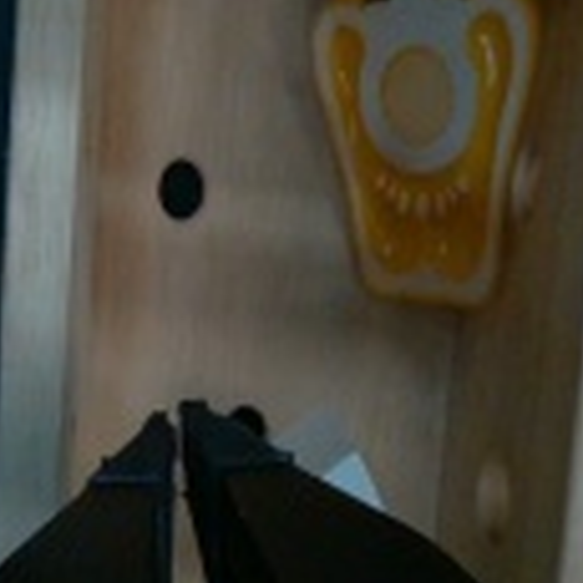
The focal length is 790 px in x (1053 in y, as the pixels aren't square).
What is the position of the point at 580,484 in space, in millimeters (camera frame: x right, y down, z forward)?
(52, 27, 154)

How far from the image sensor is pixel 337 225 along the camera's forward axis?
0.685ft

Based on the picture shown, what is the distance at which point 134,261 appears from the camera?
201 mm

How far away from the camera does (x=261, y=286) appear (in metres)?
0.207

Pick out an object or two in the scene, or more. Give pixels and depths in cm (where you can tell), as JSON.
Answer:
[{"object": "yellow toy", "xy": [418, 98], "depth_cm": 18.2}, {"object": "wooden crate", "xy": [83, 276]}]

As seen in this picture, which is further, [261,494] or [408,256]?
[408,256]

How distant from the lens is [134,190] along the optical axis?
0.200 m

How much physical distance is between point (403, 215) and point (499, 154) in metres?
0.023

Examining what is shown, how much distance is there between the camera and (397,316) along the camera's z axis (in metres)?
0.211

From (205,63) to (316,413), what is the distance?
73mm

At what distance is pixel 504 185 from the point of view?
181 mm

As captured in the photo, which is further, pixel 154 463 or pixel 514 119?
pixel 514 119

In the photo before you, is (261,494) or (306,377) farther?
(306,377)

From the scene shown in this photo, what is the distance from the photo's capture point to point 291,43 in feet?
0.671

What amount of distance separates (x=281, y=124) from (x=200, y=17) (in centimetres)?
2.9

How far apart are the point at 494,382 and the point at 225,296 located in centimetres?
6.6

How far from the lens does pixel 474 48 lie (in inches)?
6.88

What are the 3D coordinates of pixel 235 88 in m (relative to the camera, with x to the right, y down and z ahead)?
(-0.015, -0.039, 0.204)
